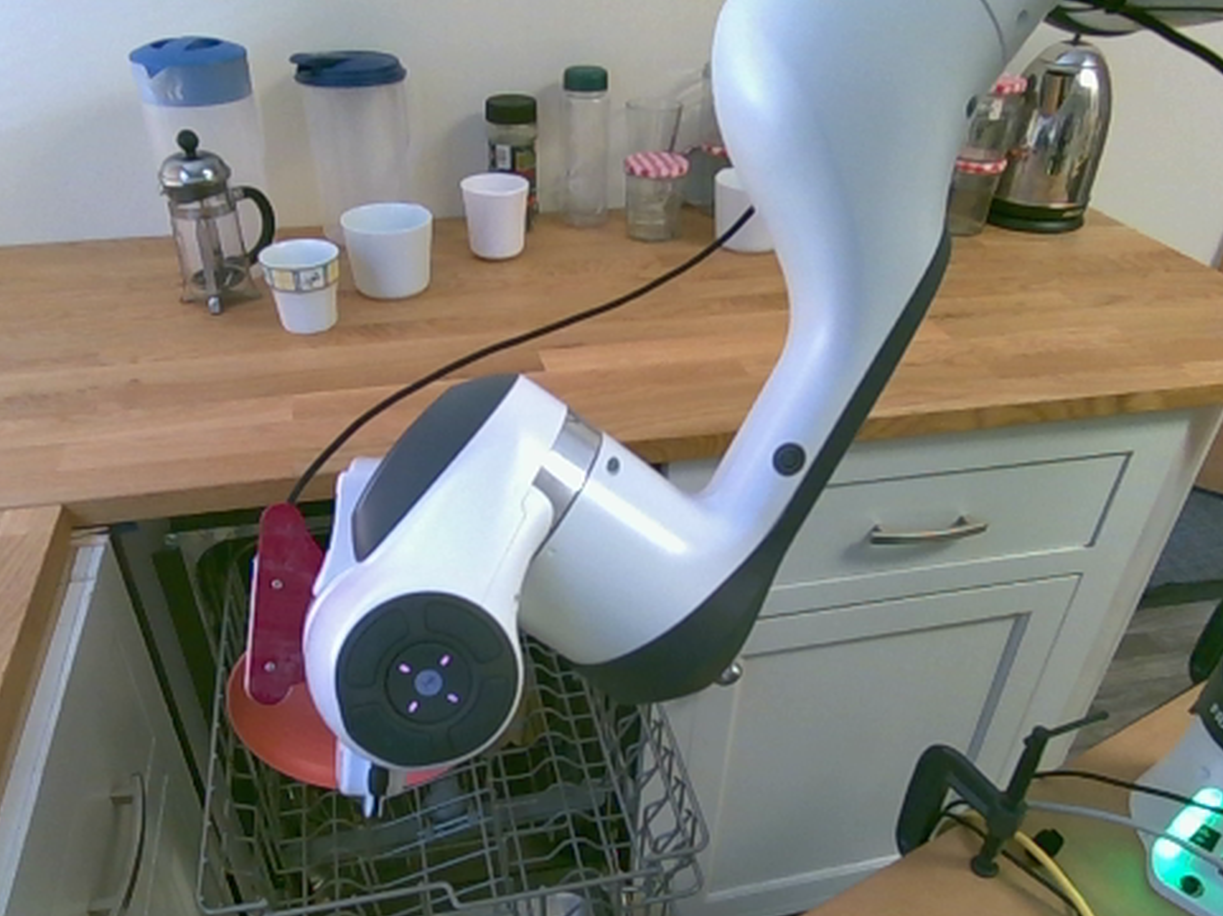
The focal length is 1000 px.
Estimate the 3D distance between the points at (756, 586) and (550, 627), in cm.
9.4
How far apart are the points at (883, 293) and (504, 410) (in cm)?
16.0
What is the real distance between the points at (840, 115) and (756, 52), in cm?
4.0
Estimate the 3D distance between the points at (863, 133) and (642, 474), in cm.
16.2
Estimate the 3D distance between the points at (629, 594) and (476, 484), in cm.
8.3
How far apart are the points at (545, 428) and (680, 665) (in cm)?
12.1
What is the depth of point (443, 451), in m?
0.418
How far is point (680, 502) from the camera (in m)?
0.458
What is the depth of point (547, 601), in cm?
44.0
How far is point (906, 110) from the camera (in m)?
0.361
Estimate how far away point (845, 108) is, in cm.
36.1
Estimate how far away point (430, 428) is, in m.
0.424
